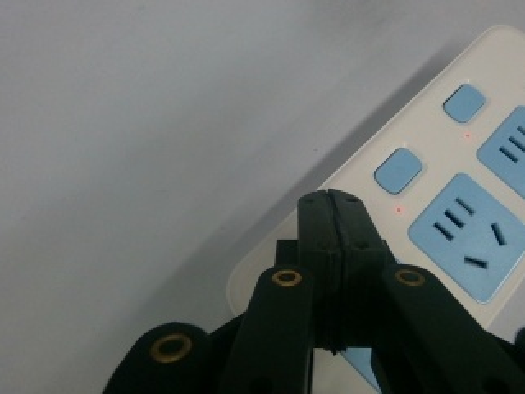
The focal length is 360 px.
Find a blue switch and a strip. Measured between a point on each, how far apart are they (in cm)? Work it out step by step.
Blue switch: pixel (399, 171), depth ≈ 12.8 cm
Strip: pixel (519, 164), depth ≈ 13.2 cm
Difference across the image ≈ 4.6 cm
Depth difference = 13.2 - 12.8 = 0.4 cm
Distance = √(difference across the image² + depth difference²) = √(4.6² + 0.4²) = 4.6 cm
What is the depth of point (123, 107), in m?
0.162
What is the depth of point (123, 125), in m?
0.159
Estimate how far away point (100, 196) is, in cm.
14.8
